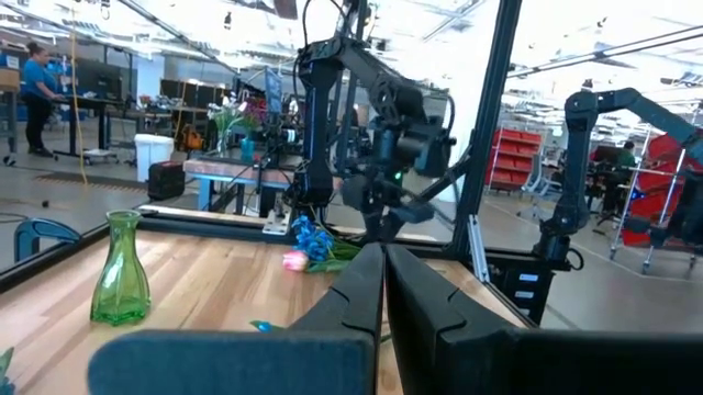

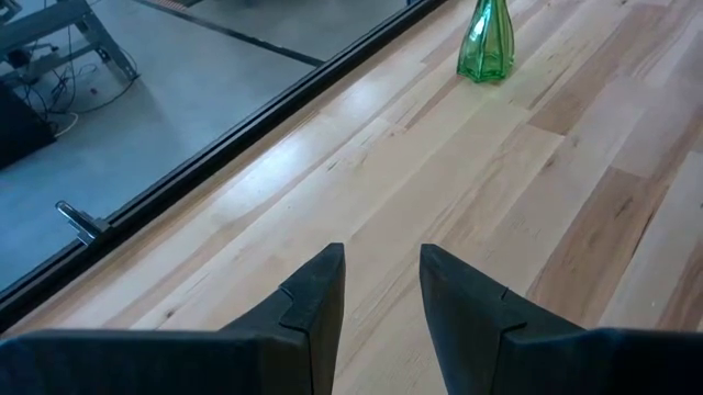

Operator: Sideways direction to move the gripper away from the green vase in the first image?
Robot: Right
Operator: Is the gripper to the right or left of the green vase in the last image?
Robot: Left
